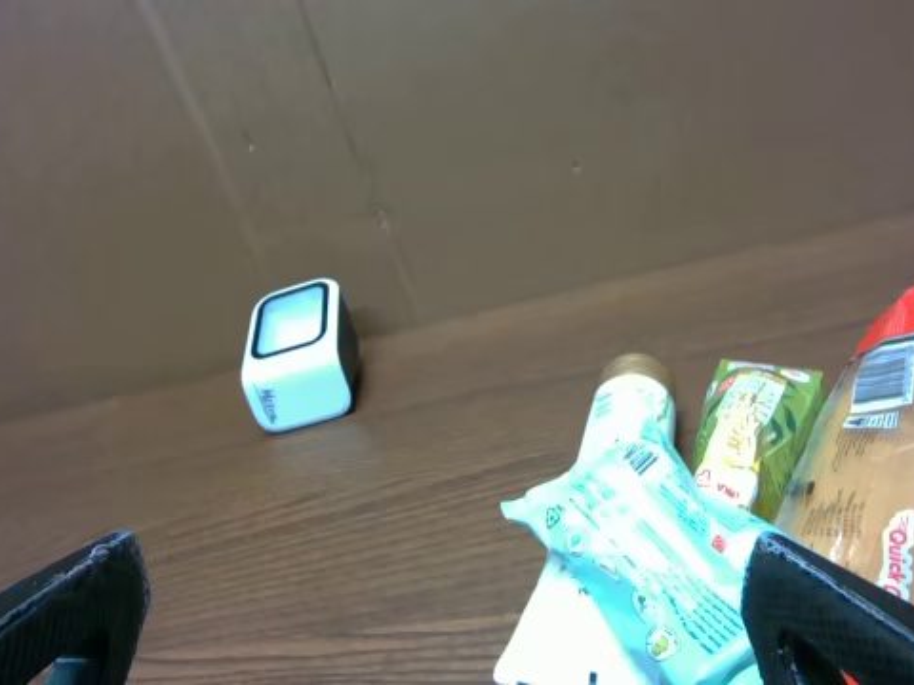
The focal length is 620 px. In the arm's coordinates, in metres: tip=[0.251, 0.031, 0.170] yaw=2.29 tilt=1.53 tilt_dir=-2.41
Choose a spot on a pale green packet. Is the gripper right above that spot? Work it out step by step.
Pale green packet: at (652, 543)
Going straight down, the gripper lands: below the image
Error right in the image ≈ 0.045 m
Error up in the image ≈ 0.106 m
Image right, in the arm's axes = (cos(yaw), sin(yaw)) = (cos(2.29), sin(2.29)) = (-0.659, 0.752)
Image up, in the arm's axes = (-sin(yaw), cos(yaw)) = (-0.752, -0.659)
Move = error right × image right + error up × image up = 0.045 × (-0.659, 0.752) + 0.106 × (-0.752, -0.659) = (-0.109, -0.036) m
Target = tip + move = (0.251, 0.031) + (-0.109, -0.036) = (0.142, -0.005) m
Length of the move = √((-0.109)² + (-0.036)²) = 0.115 m
Lined up (within 0.02 m)? 0.115 ≥ 0.02, so no
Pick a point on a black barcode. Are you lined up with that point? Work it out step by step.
Black barcode: at (886, 381)
Going straight down, the gripper lands: below the image
Error right in the image ≈ 0.178 m
Error up in the image ≈ 0.184 m
Image right, in the arm's axes = (cos(yaw), sin(yaw)) = (cos(2.29), sin(2.29)) = (-0.659, 0.752)
Image up, in the arm's axes = (-sin(yaw), cos(yaw)) = (-0.752, -0.659)
Move = error right × image right + error up × image up = 0.178 × (-0.659, 0.752) + 0.184 × (-0.752, -0.659) = (-0.256, 0.013) m
Target = tip + move = (0.251, 0.031) + (-0.256, 0.013) = (-0.005, 0.044) m
Length of the move = √((-0.256)² + 0.013²) = 0.256 m
Lined up (within 0.02 m)? 0.256 ≥ 0.02, so no
